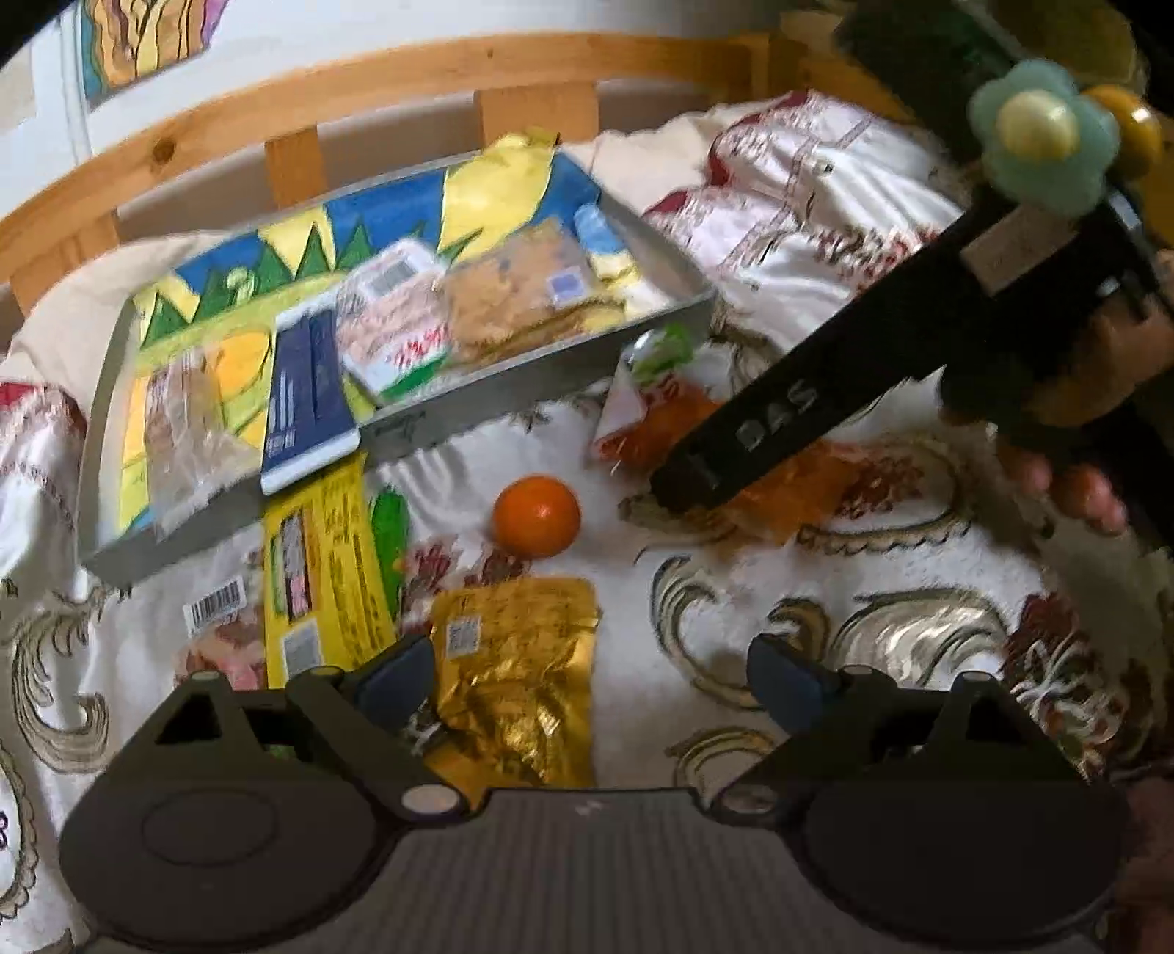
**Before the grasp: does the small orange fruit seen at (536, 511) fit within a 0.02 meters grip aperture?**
no

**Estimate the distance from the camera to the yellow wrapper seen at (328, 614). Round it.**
0.16 meters

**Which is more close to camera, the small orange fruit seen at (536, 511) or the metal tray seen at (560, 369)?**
the small orange fruit

